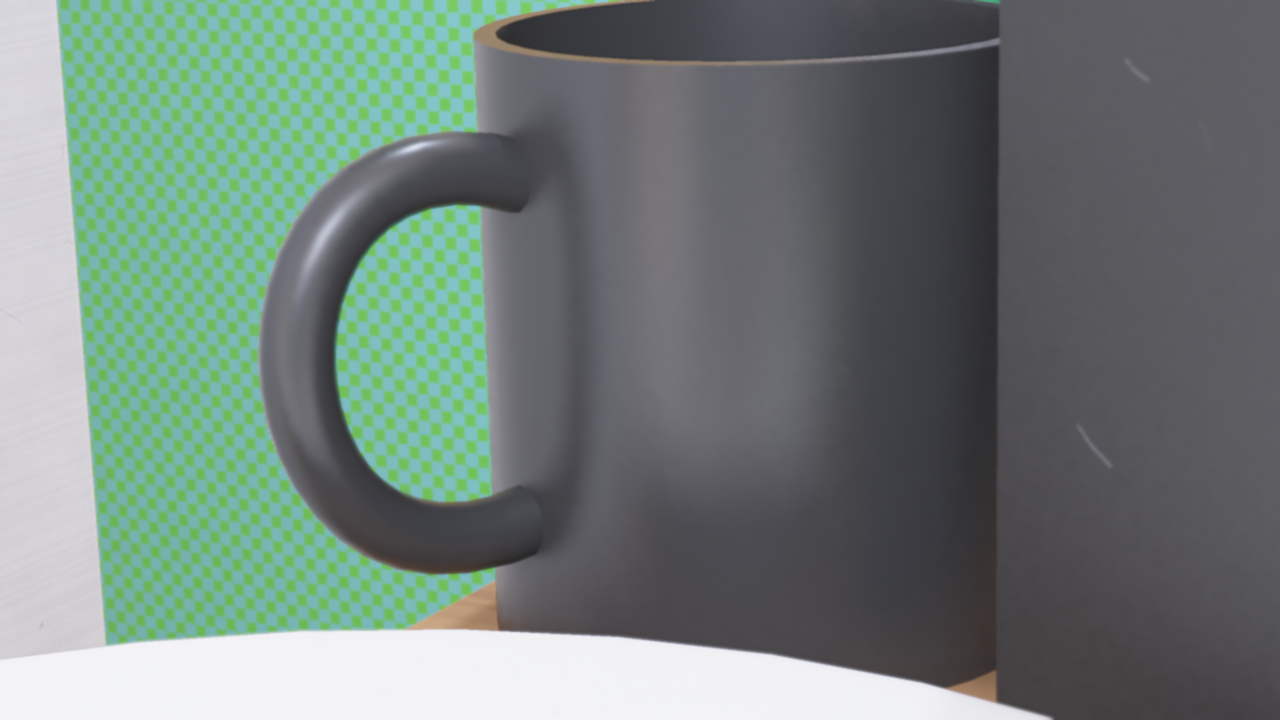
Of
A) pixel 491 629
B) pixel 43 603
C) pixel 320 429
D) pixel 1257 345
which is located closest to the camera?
pixel 1257 345

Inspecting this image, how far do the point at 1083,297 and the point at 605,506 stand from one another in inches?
3.10

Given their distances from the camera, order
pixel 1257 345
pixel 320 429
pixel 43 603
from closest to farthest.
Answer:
1. pixel 1257 345
2. pixel 320 429
3. pixel 43 603

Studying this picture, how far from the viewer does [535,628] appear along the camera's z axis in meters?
0.377

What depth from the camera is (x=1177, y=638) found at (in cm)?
30.6

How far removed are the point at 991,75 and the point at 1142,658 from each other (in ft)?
0.270

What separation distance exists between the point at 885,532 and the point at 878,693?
0.053 metres

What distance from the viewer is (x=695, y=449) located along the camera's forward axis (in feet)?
1.162

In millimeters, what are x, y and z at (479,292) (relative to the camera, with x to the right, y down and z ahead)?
(-93, -39, 1600)

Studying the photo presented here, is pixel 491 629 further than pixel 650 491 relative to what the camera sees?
Yes

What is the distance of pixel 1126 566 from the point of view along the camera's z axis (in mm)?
312

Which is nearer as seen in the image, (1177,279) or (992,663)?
(1177,279)

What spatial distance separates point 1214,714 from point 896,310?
73 mm

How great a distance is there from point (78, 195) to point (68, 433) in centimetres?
92.2

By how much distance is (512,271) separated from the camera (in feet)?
1.206

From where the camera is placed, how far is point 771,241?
1.136ft

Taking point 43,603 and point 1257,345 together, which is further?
point 43,603

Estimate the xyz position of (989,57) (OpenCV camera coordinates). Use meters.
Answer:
(0.045, -0.039, 0.353)

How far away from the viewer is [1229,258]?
0.290 m

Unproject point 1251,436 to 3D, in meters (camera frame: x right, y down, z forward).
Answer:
(0.065, 0.008, 0.291)

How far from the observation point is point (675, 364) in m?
0.352

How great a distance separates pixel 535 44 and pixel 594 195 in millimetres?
53

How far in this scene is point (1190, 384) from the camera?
0.298 meters
